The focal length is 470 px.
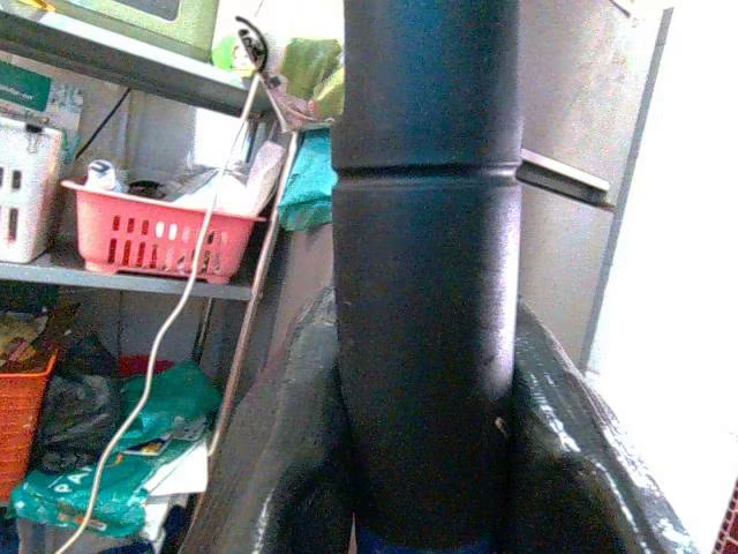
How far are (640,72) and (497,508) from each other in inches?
46.80

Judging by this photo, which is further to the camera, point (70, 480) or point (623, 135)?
point (623, 135)

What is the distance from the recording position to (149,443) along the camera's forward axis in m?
0.860

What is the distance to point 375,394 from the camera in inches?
2.31

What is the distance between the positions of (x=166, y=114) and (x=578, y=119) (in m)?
0.909

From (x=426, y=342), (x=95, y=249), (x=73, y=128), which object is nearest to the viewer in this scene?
(x=426, y=342)

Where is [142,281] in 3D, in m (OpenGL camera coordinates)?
(-0.365, -0.014, -0.754)

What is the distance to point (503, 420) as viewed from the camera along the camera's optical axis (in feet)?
0.200

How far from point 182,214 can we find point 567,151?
719mm

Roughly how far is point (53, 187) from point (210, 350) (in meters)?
0.531

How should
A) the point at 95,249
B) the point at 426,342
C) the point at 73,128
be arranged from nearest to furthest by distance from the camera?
the point at 426,342
the point at 95,249
the point at 73,128

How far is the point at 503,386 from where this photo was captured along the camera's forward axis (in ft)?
0.198

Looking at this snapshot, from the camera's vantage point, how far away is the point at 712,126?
0.913 metres

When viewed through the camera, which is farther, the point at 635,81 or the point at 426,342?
the point at 635,81

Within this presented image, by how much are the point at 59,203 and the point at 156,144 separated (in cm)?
36.7

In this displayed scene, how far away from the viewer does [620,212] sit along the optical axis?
3.410ft

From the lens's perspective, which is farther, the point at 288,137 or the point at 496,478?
the point at 288,137

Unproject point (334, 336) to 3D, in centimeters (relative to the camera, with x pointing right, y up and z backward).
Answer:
(-0.5, -1.0, -7.0)

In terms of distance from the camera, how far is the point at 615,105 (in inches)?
37.88

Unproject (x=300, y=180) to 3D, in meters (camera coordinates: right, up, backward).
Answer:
(-0.103, 0.141, -0.716)

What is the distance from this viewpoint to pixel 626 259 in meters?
1.024

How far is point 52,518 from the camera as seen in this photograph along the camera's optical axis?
701 mm

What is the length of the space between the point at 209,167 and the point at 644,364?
3.457 ft
